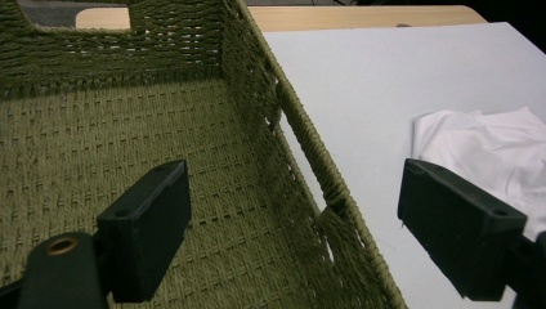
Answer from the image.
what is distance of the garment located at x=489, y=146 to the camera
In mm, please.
roughly 298 mm
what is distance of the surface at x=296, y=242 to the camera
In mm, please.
roughly 226 mm
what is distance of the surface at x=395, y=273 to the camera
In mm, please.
roughly 253 mm
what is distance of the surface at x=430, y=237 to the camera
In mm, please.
roughly 82 mm
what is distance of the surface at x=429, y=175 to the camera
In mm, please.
roughly 83 mm
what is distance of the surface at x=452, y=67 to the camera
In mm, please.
roughly 457 mm
